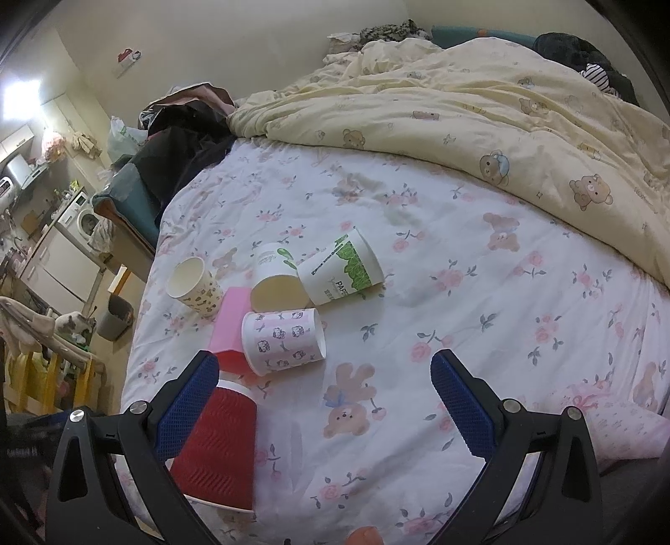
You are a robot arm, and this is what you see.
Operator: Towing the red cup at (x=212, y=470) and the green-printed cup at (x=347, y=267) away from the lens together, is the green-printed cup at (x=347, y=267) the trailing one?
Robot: no
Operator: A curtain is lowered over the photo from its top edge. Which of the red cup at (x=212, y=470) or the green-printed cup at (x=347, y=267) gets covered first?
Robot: the green-printed cup
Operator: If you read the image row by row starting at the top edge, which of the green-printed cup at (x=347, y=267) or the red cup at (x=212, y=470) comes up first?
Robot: the green-printed cup
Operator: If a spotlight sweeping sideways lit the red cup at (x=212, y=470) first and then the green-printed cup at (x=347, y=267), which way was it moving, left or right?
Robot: right
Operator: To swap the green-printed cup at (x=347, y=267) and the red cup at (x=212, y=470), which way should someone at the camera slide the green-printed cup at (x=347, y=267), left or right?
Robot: left
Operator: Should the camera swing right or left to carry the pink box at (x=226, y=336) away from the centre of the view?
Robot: right
